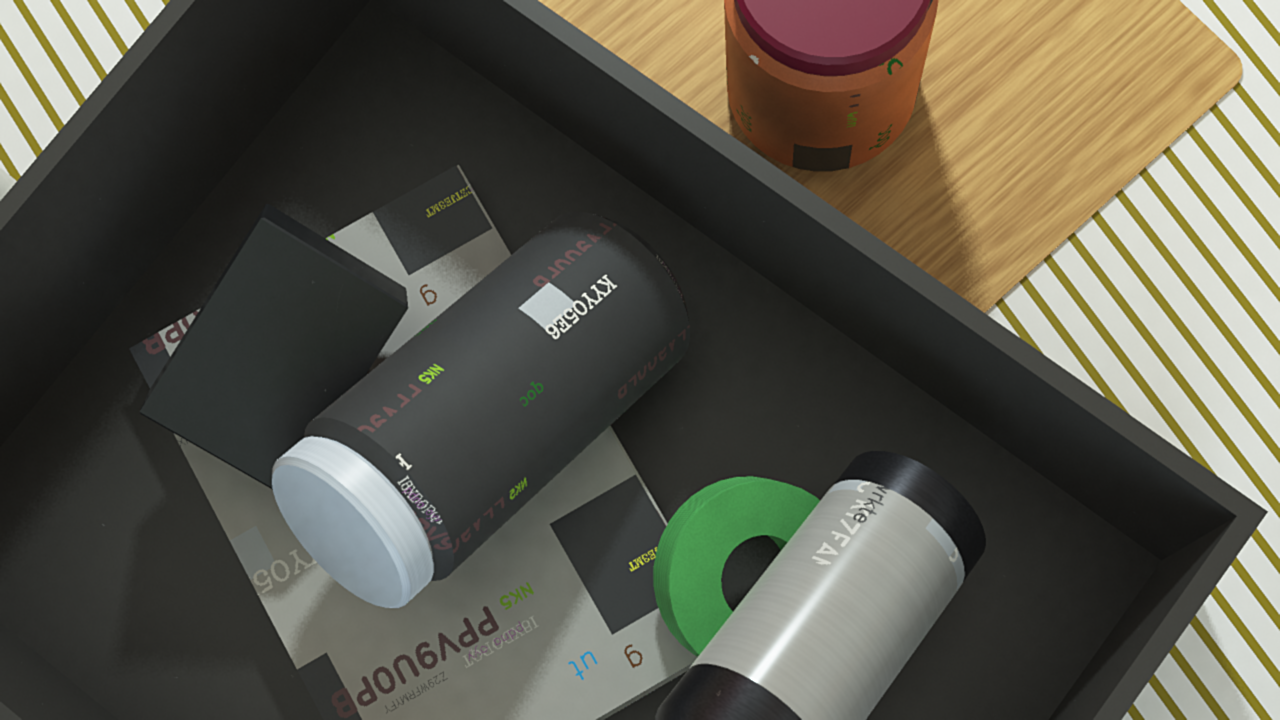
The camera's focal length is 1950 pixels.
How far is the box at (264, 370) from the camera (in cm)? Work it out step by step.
Physical size ≈ 8.7 cm
Edges: (212, 454), (341, 248)
Size in the image = √((341 - 212)² + (454 - 248)²) = 243 px
Depth = focal length × physical size / size in the image = 1950 × 8.7 / 243 = 69.8 cm
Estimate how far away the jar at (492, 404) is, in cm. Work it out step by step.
Physical size ≈ 16.3 cm
Edges: (311, 555), (664, 261)
Size in the image = √((664 - 311)² + (555 - 261)²) = 459 px
Depth = focal length × physical size / size in the image = 1950 × 16.3 / 459 = 69.2 cm
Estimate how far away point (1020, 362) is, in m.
0.64
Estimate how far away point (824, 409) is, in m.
0.75
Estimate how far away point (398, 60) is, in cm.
79.6
